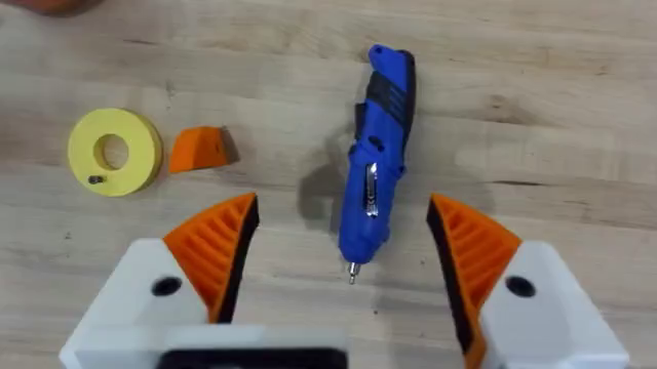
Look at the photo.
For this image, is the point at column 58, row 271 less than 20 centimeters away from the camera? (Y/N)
N
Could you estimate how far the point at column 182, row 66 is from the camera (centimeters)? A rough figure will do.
Roughly 39 centimeters
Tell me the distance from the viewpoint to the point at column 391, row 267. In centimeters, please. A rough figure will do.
Roughly 40 centimeters
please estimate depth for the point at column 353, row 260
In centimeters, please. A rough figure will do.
Roughly 36 centimeters
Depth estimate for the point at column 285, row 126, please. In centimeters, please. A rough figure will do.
Roughly 39 centimeters
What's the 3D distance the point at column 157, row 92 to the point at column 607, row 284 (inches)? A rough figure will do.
Roughly 20 inches
